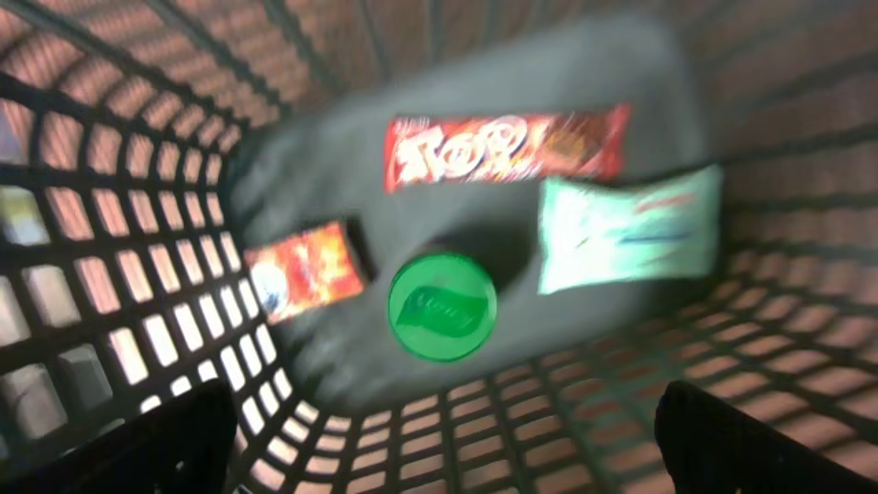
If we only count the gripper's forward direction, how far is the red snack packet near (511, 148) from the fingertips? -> 24.8 cm forward.
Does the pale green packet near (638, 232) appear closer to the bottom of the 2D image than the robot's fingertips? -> No.
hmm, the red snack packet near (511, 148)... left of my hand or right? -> Hmm, right.
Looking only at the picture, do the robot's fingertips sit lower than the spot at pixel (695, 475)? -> No.
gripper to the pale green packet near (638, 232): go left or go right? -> Going by the photo, right.
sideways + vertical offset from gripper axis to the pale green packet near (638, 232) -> The gripper should go 14.2 cm right and 5.9 cm down.
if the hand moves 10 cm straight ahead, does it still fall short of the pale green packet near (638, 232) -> yes
